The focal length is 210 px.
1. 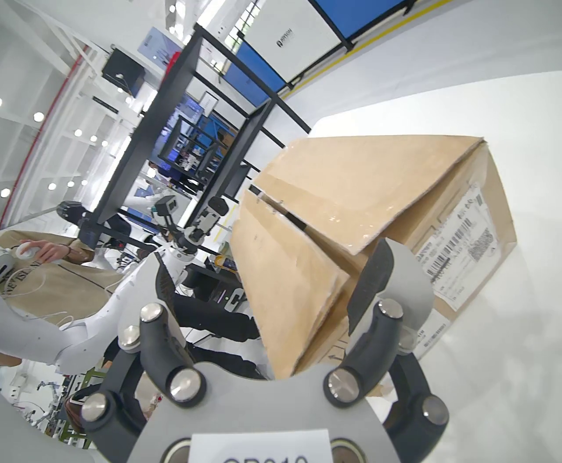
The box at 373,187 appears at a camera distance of 17 centimeters.
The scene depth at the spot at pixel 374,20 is 203 centimeters.
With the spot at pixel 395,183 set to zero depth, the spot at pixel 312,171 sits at 10 centimeters.
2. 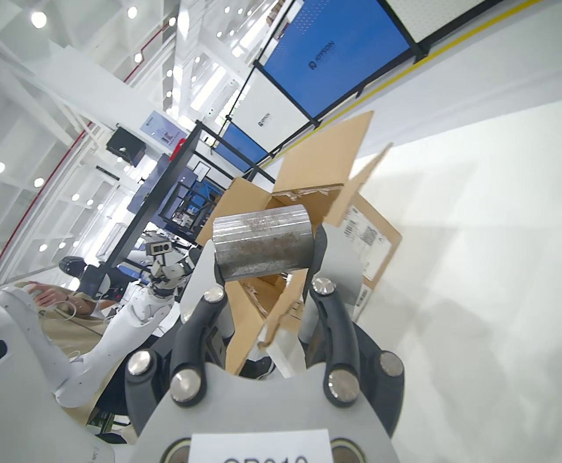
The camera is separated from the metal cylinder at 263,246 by 11 centimeters.
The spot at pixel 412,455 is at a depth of 22 centimeters.
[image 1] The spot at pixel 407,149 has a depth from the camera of 17 centimeters.
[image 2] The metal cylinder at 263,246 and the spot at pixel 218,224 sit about 3 centimeters from each other.
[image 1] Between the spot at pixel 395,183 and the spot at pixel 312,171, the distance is 12 centimeters.
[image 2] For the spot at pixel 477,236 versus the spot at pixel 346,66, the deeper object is the spot at pixel 346,66.
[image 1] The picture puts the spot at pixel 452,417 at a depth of 19 centimeters.
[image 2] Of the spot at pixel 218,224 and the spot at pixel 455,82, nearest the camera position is the spot at pixel 218,224.
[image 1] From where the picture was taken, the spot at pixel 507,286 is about 20 centimeters away.
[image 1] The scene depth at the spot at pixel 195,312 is 103 centimeters.
